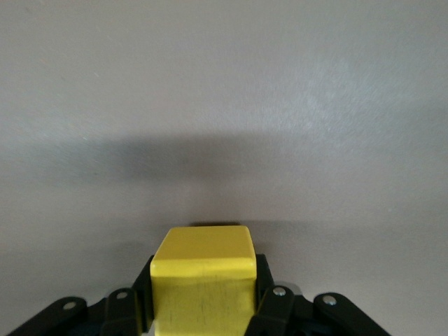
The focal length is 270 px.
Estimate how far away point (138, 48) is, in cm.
16.7
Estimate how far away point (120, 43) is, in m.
0.17
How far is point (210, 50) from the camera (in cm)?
16.5
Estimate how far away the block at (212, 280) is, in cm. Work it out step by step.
Real span ≈ 4.9 cm
Endpoints: (151, 280), (255, 280)
Span in the image = 255 - 151 = 104 px
Depth = focal length × real span / span in the image = 270 × 4.9 / 104 = 12.7 cm
